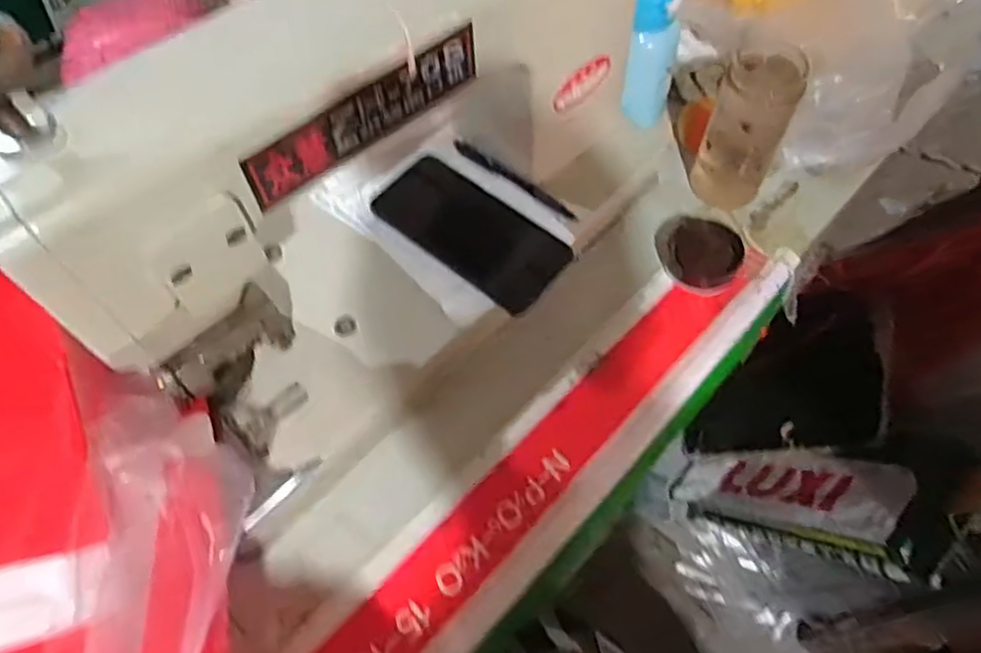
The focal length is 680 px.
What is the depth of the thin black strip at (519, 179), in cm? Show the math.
Endpoints: (455, 142), (576, 217)
Actual span ≈ 12.5 cm
Apparent span = sqrt((576 - 455)^2 + (217 - 142)^2) = 142 px
Distance from the camera = focal length * actual span / apparent span = 680 * 12.5 / 142 = 59.9 cm
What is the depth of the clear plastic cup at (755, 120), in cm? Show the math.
Endpoints: (780, 49), (709, 206)
Actual span ≈ 15.5 cm
Apparent span = sqrt((780 - 709)^2 + (206 - 49)^2) = 172 px
Distance from the camera = focal length * actual span / apparent span = 680 * 15.5 / 172 = 61.3 cm
